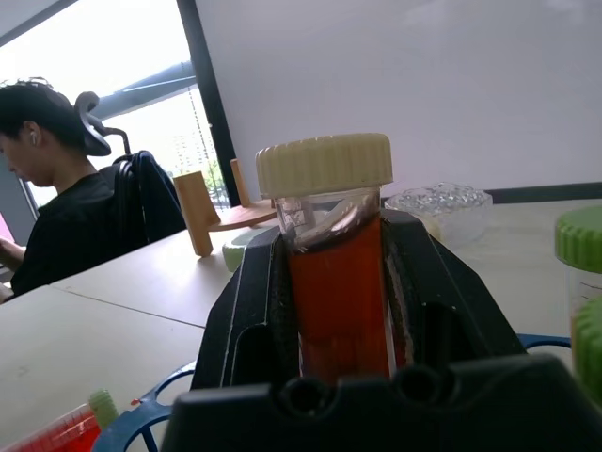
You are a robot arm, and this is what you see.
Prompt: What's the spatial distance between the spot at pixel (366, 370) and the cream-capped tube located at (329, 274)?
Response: The distance separating the spot at pixel (366, 370) and the cream-capped tube located at (329, 274) is roughly 2.6 cm.

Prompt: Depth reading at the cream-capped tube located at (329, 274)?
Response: The distance between the lens and the cream-capped tube located at (329, 274) is 8.4 cm.

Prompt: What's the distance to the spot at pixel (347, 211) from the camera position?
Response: The spot at pixel (347, 211) has a depth from the camera of 8.2 cm.

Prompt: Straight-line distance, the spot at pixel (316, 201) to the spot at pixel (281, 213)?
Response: The real-world distance between the spot at pixel (316, 201) and the spot at pixel (281, 213) is approximately 0.9 cm.

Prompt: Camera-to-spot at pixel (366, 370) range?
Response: The distance between the lens and the spot at pixel (366, 370) is 9.0 cm.

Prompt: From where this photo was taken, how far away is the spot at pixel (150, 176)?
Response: The z-distance from the camera to the spot at pixel (150, 176) is 103.7 cm.

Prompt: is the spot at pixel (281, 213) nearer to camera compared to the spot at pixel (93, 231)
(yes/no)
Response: yes

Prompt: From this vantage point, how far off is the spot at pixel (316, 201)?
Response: The spot at pixel (316, 201) is at a depth of 8.2 cm.

